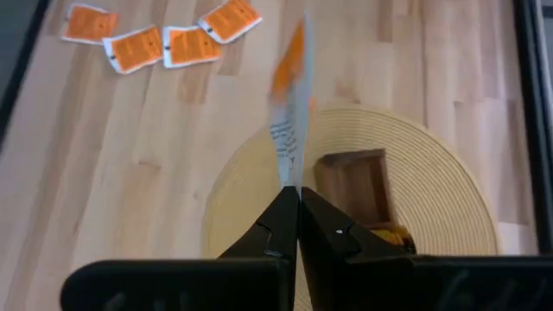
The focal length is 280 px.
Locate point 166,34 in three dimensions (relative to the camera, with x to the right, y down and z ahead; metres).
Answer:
(-0.164, -0.180, 0.421)

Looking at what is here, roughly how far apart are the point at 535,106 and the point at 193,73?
1.568ft

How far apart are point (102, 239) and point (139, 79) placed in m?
0.23

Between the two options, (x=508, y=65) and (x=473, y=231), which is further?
(x=508, y=65)

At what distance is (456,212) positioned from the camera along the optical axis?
1.174ft

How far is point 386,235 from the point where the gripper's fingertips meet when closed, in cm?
21.7

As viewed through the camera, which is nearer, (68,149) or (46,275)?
(46,275)

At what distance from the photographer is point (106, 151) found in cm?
38.5

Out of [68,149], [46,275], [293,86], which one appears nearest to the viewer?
[293,86]

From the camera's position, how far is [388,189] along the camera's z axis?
0.32 meters

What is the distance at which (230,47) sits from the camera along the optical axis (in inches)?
16.53

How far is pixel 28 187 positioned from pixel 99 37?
0.24 metres

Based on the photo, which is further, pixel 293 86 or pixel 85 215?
pixel 85 215

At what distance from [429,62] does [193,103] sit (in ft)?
1.15

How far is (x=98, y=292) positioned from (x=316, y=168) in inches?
13.56

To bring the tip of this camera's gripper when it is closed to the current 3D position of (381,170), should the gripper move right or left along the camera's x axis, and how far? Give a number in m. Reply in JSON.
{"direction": "right", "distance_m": 0.114}

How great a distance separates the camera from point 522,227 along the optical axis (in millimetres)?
353

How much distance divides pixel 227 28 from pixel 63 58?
0.829 ft

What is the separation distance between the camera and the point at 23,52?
1.384ft

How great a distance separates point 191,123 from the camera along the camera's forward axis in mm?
393

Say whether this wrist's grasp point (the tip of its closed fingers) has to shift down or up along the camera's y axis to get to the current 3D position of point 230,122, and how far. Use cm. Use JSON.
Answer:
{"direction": "up", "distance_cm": 6.2}

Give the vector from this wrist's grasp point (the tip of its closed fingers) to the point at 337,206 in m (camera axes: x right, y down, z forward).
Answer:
(0.070, 0.050, 0.248)

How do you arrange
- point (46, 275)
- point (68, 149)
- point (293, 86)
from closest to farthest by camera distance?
point (293, 86), point (46, 275), point (68, 149)

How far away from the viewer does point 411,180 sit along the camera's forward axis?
369 millimetres

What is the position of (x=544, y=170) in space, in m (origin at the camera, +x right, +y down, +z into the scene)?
(0.347, 0.023, 0.356)

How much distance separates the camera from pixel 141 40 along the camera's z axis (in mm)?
418

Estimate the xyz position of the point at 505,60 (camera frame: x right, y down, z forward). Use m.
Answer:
(0.341, -0.136, 0.408)
